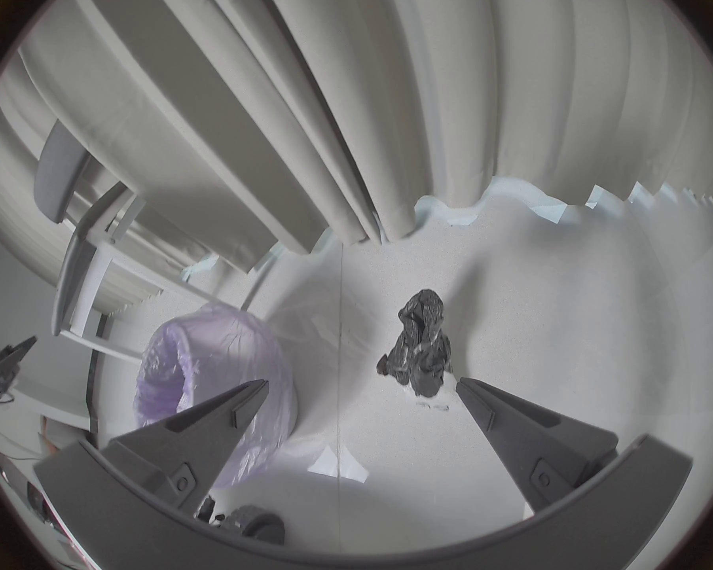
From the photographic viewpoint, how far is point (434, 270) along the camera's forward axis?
15.47 inches

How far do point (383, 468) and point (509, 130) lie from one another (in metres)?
0.662

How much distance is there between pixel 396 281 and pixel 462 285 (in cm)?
13.0

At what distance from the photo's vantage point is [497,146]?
1.054 feet

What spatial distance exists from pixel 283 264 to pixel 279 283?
0.057m

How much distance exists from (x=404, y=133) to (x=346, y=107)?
0.135m

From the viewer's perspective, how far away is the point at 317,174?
300 millimetres

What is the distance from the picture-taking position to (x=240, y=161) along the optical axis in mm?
287

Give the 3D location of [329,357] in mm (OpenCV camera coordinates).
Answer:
(-54, 145, 396)

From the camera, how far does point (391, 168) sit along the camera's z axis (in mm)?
285

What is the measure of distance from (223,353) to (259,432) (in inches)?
4.16

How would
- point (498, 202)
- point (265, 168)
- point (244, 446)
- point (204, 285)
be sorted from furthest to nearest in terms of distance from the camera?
point (204, 285)
point (498, 202)
point (265, 168)
point (244, 446)

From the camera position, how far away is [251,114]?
0.209 m

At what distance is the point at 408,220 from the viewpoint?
388mm

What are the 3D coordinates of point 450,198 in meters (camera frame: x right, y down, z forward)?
(0.199, -0.182, 0.387)

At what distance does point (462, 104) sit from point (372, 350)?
0.438 meters

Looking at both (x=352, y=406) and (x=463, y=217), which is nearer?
(x=352, y=406)

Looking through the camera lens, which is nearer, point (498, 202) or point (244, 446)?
point (244, 446)

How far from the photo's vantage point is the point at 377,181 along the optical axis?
29.6cm

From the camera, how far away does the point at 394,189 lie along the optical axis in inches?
12.49

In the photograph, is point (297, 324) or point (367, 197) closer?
point (367, 197)

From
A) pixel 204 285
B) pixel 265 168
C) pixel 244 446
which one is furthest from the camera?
pixel 204 285

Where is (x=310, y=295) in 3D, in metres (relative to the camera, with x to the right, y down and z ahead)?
(-0.110, 0.025, 0.477)
